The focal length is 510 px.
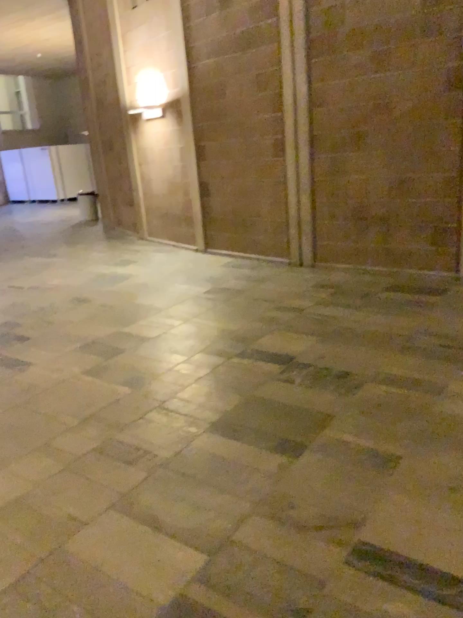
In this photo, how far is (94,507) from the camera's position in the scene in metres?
2.36

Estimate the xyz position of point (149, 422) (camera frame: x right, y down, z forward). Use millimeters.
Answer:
(-479, 711, 3043)

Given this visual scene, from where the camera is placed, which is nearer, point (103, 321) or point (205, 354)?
point (205, 354)

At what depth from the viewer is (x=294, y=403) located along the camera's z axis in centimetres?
312

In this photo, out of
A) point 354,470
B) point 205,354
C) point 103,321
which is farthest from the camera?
point 103,321

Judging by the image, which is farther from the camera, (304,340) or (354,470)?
(304,340)

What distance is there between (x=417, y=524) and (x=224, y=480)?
0.88 meters

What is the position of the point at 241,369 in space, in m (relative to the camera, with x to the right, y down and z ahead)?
(0.08, 0.47, 3.63)

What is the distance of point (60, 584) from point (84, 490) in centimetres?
56

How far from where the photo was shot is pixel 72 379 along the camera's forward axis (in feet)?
12.2

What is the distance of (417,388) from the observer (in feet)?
10.3

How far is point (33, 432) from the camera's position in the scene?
3.06m

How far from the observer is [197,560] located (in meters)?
2.01

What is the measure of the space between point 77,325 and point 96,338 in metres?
0.44

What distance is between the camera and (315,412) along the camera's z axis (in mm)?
2986

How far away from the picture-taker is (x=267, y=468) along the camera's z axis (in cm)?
253

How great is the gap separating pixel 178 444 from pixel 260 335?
5.20 feet

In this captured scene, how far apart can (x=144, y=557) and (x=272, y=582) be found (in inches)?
20.6

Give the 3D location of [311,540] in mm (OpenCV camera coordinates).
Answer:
(321, 948, 2045)

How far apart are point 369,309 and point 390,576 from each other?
295 cm

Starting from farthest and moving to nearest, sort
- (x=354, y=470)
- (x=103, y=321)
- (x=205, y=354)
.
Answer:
(x=103, y=321), (x=205, y=354), (x=354, y=470)

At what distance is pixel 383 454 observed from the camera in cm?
255
